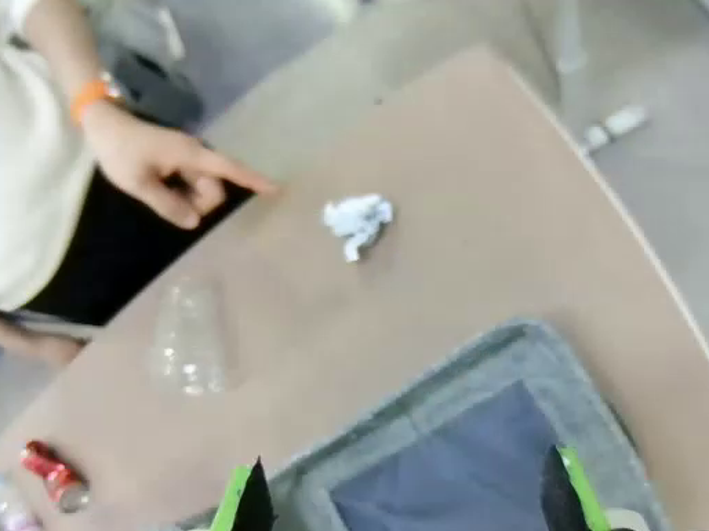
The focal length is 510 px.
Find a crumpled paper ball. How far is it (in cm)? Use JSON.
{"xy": [357, 225], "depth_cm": 44.6}
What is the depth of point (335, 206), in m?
0.486
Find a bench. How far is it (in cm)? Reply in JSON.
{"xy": [491, 188], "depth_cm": 43.0}
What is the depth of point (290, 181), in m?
0.510
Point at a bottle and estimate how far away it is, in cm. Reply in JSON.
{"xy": [2, 522], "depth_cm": 60.9}
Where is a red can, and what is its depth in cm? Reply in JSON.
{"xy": [50, 473], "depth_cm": 57.3}
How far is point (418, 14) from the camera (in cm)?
143.3
